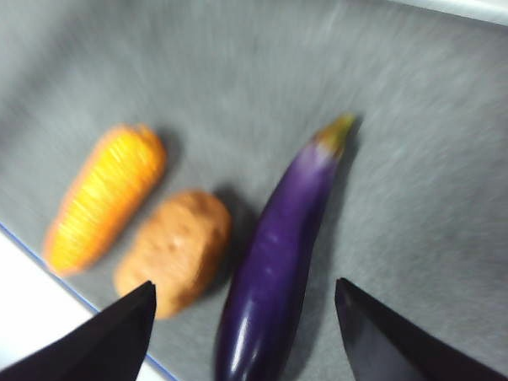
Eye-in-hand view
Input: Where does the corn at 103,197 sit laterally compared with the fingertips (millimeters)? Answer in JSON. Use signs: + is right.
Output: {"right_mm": -108}
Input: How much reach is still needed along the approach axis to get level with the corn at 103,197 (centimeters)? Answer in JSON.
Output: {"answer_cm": 16.6}
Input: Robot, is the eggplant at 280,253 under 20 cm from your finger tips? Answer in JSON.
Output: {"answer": true}
